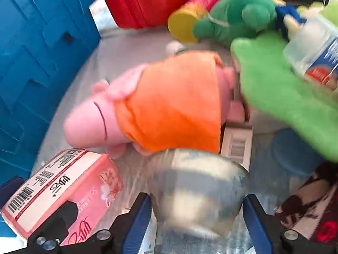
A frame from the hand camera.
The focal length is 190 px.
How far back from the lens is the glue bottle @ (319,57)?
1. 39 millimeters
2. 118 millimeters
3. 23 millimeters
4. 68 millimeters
2
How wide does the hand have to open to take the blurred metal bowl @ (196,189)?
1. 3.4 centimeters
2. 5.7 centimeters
2
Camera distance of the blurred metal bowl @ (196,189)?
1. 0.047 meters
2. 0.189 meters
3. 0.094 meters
3
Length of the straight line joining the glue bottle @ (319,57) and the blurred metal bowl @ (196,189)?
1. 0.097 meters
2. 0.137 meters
2
